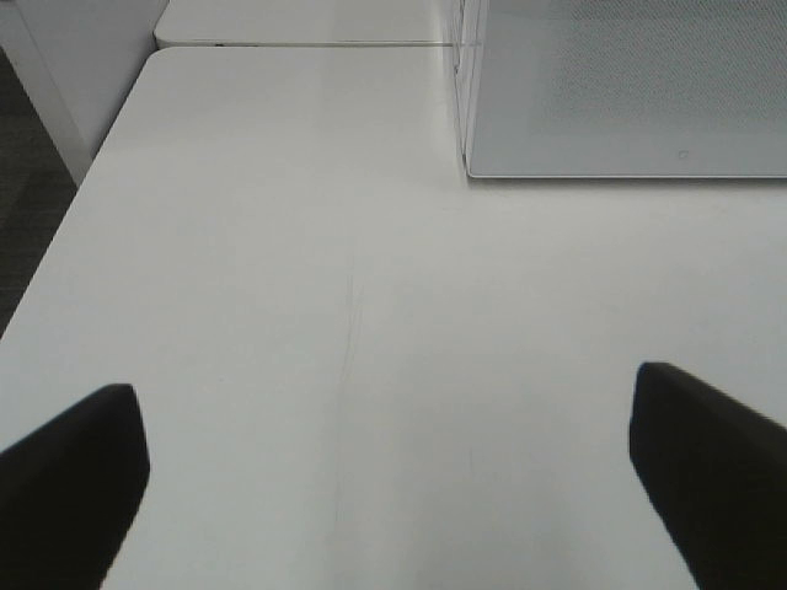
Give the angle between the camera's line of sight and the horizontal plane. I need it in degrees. 51
